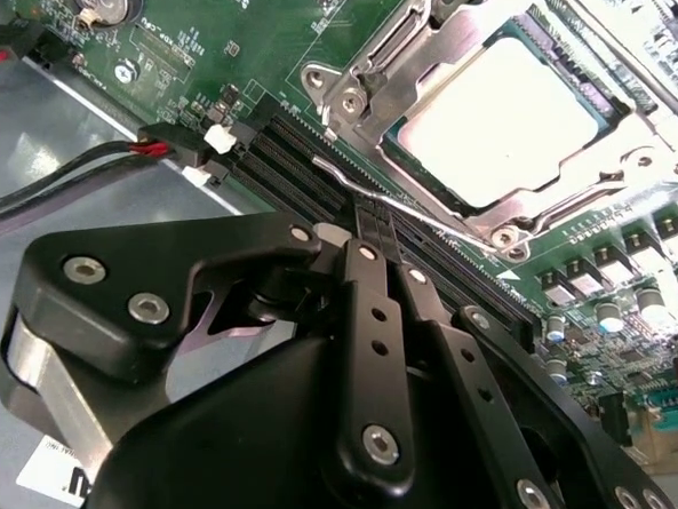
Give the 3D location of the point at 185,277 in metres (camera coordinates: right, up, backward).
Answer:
(-0.028, -0.004, -0.081)

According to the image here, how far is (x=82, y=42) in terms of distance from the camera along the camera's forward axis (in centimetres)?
15.1

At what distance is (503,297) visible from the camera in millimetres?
181

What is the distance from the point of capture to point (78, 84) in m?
0.160

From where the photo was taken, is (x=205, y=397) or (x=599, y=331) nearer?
(x=205, y=397)

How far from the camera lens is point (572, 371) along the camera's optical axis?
20.8 cm

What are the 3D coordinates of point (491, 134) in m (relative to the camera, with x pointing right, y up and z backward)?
(0.043, 0.034, -0.127)

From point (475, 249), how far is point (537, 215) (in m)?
0.029

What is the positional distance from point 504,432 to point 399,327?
0.089ft

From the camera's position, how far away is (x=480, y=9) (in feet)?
0.350

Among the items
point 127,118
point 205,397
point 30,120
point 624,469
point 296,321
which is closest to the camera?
point 205,397

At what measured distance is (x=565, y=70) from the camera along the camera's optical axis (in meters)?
0.115

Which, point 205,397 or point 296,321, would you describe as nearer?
point 205,397

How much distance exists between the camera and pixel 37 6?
14.6cm

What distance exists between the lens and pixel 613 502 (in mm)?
77

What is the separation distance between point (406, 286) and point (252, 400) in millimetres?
61

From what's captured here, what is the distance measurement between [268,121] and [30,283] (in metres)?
0.091

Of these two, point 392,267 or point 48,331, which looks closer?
point 48,331

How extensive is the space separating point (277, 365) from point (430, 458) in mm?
29

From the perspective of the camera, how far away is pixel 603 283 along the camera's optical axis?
163 millimetres

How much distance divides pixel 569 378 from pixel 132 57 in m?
0.225

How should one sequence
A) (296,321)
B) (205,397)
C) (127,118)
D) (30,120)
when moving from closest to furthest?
(205,397)
(296,321)
(30,120)
(127,118)

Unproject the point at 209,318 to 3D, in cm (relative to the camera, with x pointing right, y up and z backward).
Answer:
(-2.8, -1.4, -9.9)
